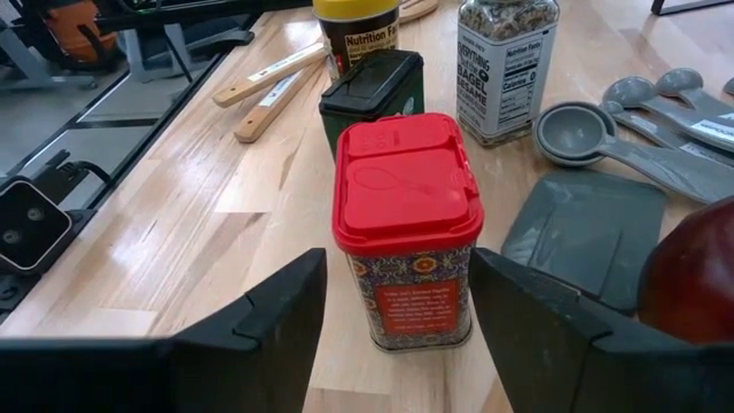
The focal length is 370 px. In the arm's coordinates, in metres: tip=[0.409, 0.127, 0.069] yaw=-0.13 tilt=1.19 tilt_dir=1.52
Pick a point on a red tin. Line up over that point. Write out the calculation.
Red tin: at (407, 231)
Where the gripper would land: (403, 271)
Offset right in the image ~ 0.003 m
Offset up in the image ~ 0.007 m
Image right, in the arm's axes = (cos(yaw), sin(yaw)) = (cos(-0.13), sin(-0.13)) = (0.992, -0.130)
Image up, in the arm's axes = (-sin(yaw), cos(yaw)) = (0.130, 0.992)
Move = offset right * image right + offset up * image up = 0.003 * (0.992, -0.130) + 0.007 * (0.130, 0.992) = (0.004, 0.007) m
New position = tip + move = (0.409, 0.127) + (0.004, 0.007) = (0.413, 0.134) m
Length of the move = sqrt(0.004**2 + 0.007**2) = 0.008 m
Already lined up (within 0.02 m)? 0.008 < 0.02, so yes
